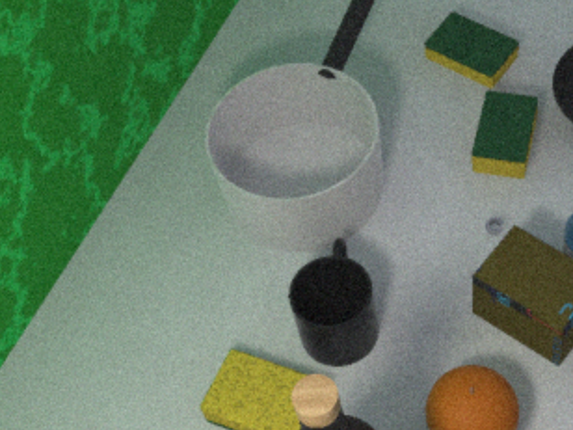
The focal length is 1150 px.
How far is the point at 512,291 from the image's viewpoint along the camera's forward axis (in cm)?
101.5

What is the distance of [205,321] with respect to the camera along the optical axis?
1130mm

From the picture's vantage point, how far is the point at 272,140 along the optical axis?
123.8cm

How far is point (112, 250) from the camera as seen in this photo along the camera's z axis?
3.914 feet

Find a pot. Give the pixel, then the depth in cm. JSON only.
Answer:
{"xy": [304, 140], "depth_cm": 123.1}

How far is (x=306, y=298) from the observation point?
1091 mm

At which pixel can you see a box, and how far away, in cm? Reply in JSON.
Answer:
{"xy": [536, 295], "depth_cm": 100.9}
